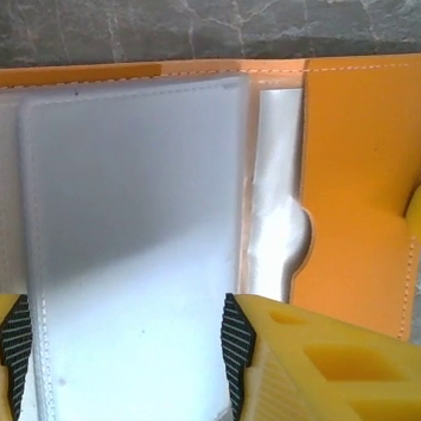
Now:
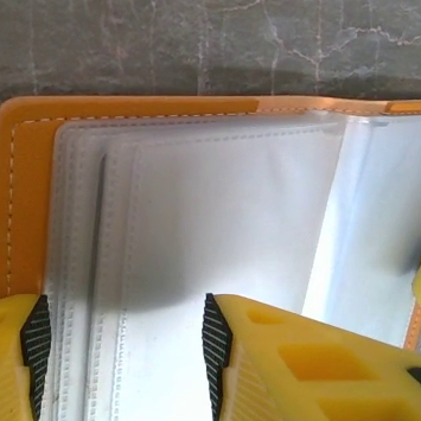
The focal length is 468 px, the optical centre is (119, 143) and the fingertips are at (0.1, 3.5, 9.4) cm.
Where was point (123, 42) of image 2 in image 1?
[32, 25]
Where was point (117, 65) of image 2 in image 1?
[31, 46]
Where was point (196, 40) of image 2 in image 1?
[104, 17]
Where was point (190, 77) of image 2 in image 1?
[104, 51]
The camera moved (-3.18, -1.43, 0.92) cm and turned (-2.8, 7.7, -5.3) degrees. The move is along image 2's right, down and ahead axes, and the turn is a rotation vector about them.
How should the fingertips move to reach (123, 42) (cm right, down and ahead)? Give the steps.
In image 1: (32, 25)
Lens distortion: small
With the camera's turn undone = (32, 25) rotated by (2.8, -7.7, 5.3) degrees = (-24, -15)
Disparity in x = -24 - 123 = -147 px
Pixels from centre = -24 - 119 = -143 px
Depth = (focal length × move right - pixels from centre × move ahead) / disparity = (468 × (-3.18) - (-143) × 0.92) / (-147) = (-1488.24 - (-131.56)) / (-147) = -1356.68 / (-147) = 9.2 cm
Right of the camera = (x - centre x) × depth / focal length = (123 - 119) × 9.2 / 468 = 0.1 cm
Down from the camera = (y - centre y) × depth / focal length = (42 - 143) × 9.2 / 468 = -2.0 cm
From the fingertips = (right, down, depth) - fingertips = (0.1, -2.0, 9.2) - (0.1, 3.5, 9.4) = (0.0, -5.5, -0.2) cm
Between the fingers? no
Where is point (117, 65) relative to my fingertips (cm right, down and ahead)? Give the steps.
In image 1: (31, 46)
Lens distortion: small
With the camera's turn undone = (31, 46) rotated by (2.8, -7.7, 5.3) degrees = (-27, 7)
Disparity in x = -27 - 117 = -144 px
Pixels from centre = -27 - 119 = -146 px
Depth = (focal length × move right - pixels from centre × move ahead) / disparity = (468 × (-3.18) - (-146) × 0.92) / (-144) = (-1488.24 - (-134.32)) / (-144) = -1353.92 / (-144) = 9.4 cm
Right of the camera = (x - centre x) × depth / focal length = (117 - 119) × 9.4 / 468 = 0.0 cm
Down from the camera = (y - centre y) × depth / focal length = (65 - 143) × 9.4 / 468 = -1.6 cm
From the fingertips = (right, down, depth) - fingertips = (0.0, -1.6, 9.4) - (0.1, 3.5, 9.4) = (-0.1, -5.1, 0.0) cm
Between the fingers? no
